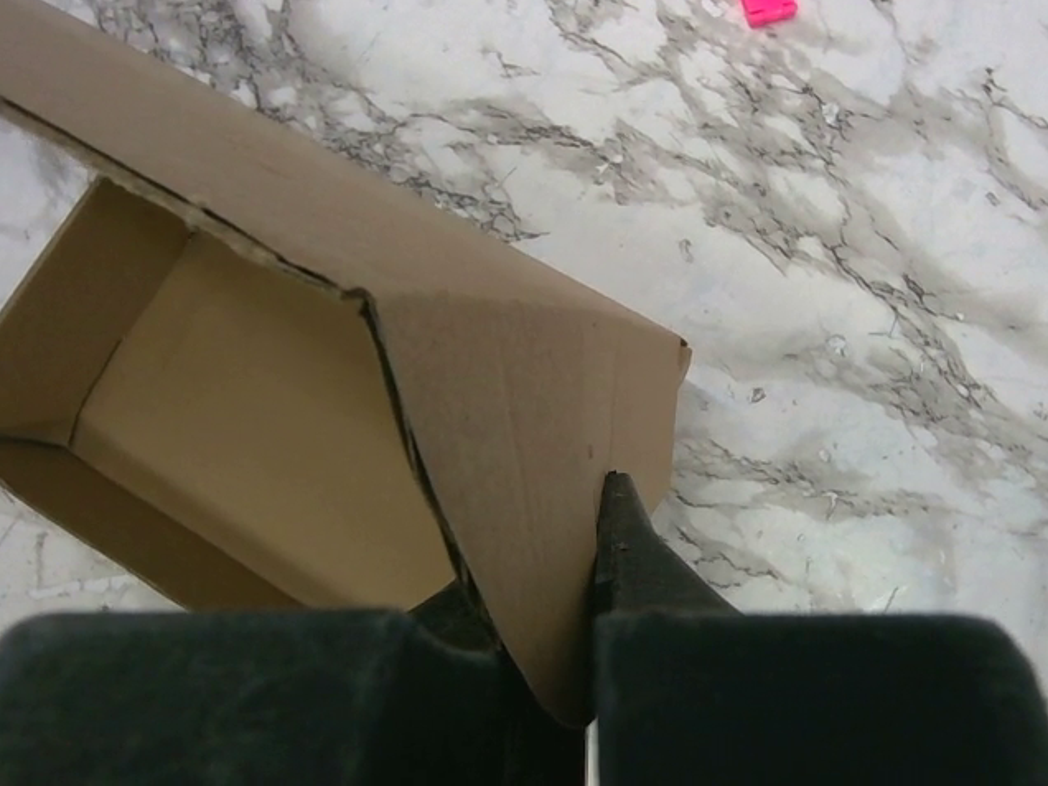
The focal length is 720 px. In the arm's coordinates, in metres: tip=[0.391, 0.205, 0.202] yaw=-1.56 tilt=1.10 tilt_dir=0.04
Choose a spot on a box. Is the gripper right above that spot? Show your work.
Box: pixel (312, 399)
Spot straight below the gripper: (638, 525)
Error right in the picture ≈ -0.158 m
Error up in the picture ≈ 0.061 m
Picture right, in the arm's axes = (cos(yaw), sin(yaw)) = (cos(-1.56), sin(-1.56)) = (0.011, -1.000)
Picture up, in the arm's axes = (-sin(yaw), cos(yaw)) = (1.000, 0.011)
Move = error right × picture right + error up × picture up = -0.158 × (0.011, -1.000) + 0.061 × (1.000, 0.011) = (0.059, 0.159) m
Goal = tip + move = (0.391, 0.205) + (0.059, 0.159) = (0.450, 0.364) m
Length of the move = √(0.059² + 0.159²) = 0.170 m
Lined up (within 0.02 m)? 0.170 ≥ 0.02, so no
